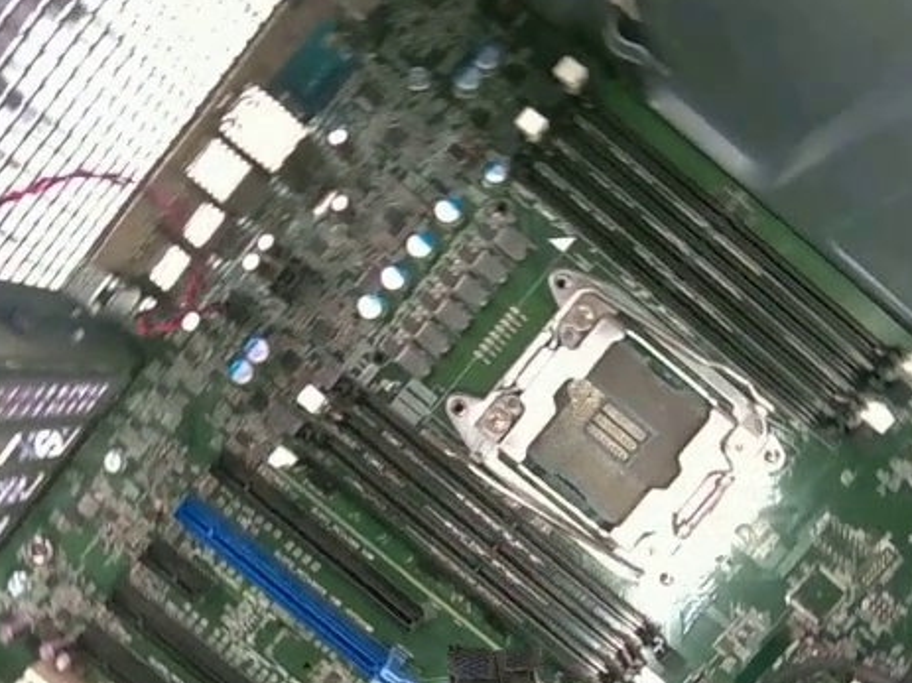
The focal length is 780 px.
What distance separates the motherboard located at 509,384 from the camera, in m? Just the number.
0.270

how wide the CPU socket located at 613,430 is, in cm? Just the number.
9.7

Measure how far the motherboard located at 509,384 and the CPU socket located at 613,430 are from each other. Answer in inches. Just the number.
1.6

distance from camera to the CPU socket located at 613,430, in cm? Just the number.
26.9

